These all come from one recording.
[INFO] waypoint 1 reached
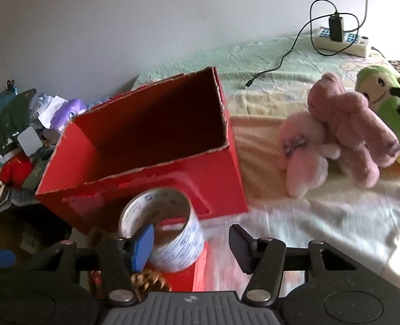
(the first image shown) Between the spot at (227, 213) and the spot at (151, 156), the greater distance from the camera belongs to the spot at (151, 156).
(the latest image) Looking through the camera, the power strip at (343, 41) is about 466 mm away.
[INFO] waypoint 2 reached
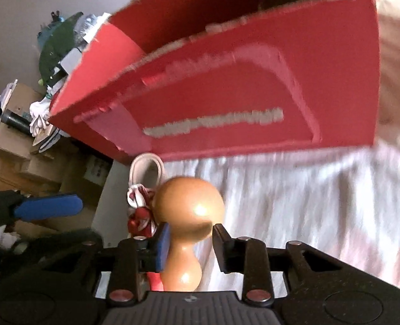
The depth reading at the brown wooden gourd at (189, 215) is 143 mm.
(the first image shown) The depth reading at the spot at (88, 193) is 263 mm.
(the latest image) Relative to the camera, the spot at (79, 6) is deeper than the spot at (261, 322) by 619 mm.
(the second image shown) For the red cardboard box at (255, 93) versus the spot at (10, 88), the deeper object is the spot at (10, 88).
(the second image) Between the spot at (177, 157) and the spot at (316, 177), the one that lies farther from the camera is the spot at (177, 157).
